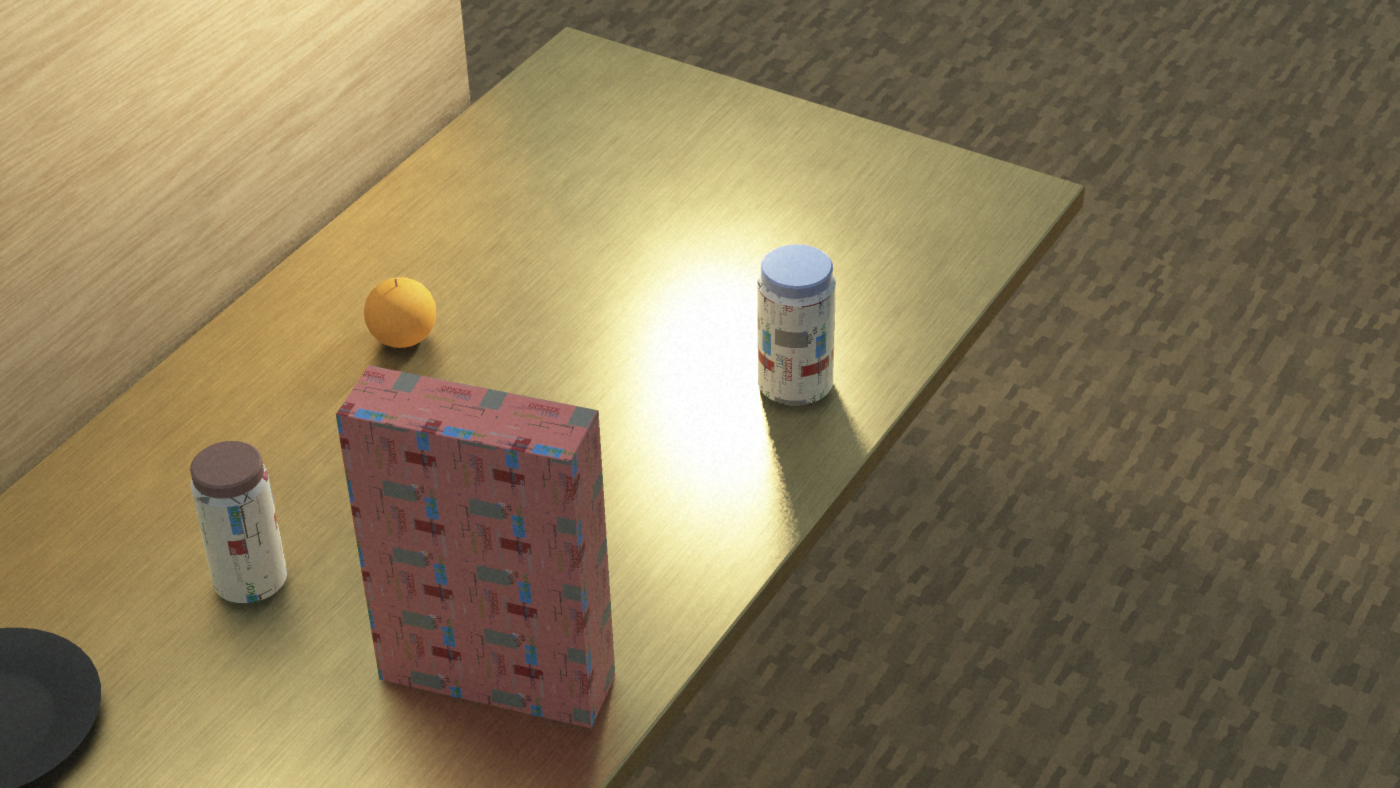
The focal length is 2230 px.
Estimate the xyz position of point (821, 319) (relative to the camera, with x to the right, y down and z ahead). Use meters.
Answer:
(0.112, -0.069, 2.067)

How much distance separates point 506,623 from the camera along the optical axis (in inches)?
69.97

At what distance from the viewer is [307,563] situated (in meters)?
1.982

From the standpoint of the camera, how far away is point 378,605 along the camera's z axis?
71.35 inches

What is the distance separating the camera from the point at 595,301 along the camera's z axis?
7.418ft

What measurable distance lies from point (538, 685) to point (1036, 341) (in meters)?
1.928

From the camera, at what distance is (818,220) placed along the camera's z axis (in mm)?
2360

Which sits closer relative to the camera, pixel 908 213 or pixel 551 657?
pixel 551 657

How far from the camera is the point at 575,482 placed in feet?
5.439

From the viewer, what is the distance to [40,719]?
1843mm

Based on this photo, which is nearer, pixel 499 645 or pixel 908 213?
pixel 499 645

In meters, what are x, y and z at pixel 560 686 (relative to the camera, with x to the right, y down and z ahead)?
(-0.113, 0.237, 1.807)

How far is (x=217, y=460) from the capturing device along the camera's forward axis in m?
1.877

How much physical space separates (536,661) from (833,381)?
1.645ft

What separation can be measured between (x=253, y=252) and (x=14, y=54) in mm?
481

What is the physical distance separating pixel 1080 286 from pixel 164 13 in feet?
6.073

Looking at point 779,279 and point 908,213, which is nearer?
point 779,279
